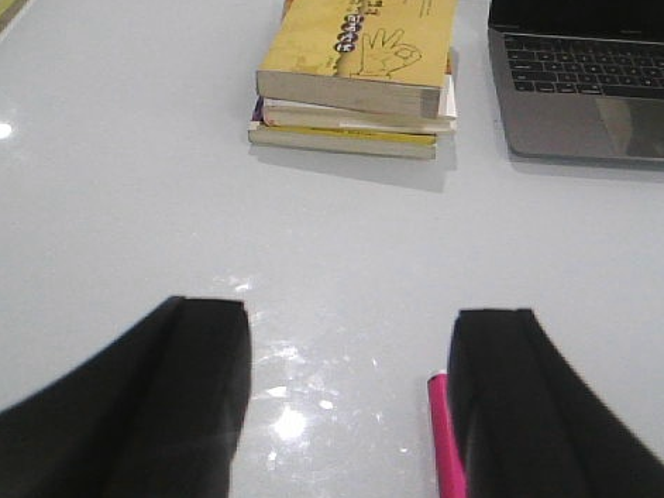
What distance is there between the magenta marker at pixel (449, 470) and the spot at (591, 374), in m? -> 0.115 metres.
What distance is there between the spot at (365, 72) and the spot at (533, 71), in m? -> 0.203 metres.
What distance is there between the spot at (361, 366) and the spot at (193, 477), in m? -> 0.342 metres.
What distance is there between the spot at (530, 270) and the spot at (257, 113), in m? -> 0.252 metres.
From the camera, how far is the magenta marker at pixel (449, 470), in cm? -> 36.4 centimetres.
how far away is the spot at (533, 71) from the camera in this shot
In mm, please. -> 638 millimetres.
